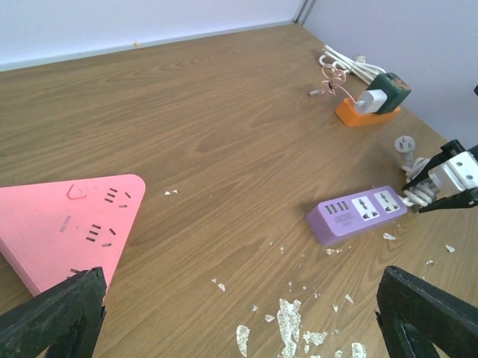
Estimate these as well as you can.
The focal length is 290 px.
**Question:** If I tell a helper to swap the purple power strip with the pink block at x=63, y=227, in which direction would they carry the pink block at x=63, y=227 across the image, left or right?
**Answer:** Right

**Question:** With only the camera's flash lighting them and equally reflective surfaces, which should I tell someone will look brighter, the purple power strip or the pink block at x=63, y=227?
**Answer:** The pink block

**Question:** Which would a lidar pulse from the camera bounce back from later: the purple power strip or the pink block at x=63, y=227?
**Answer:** The purple power strip

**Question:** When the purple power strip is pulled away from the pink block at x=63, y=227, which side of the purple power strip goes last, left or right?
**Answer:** Left

